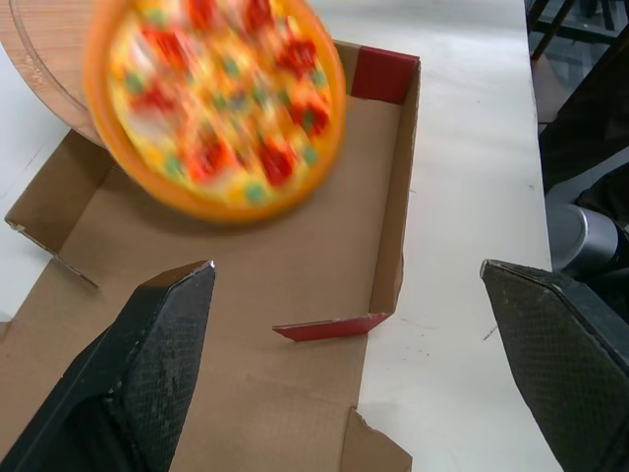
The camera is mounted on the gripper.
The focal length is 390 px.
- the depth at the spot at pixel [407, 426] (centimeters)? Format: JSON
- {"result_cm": 21.2}
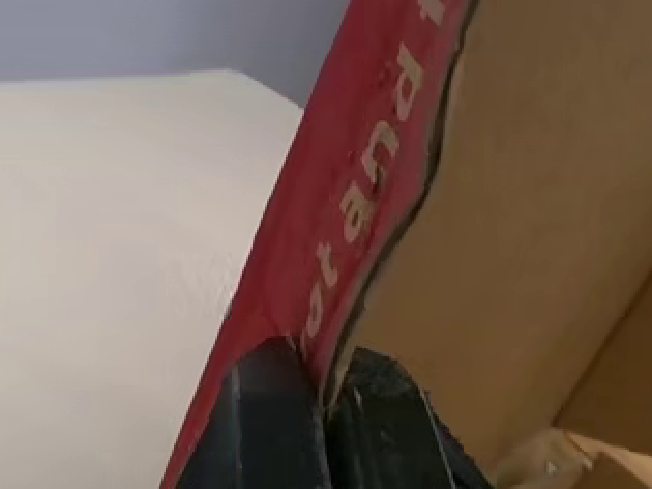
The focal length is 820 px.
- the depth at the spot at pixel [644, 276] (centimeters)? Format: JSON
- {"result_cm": 29.9}
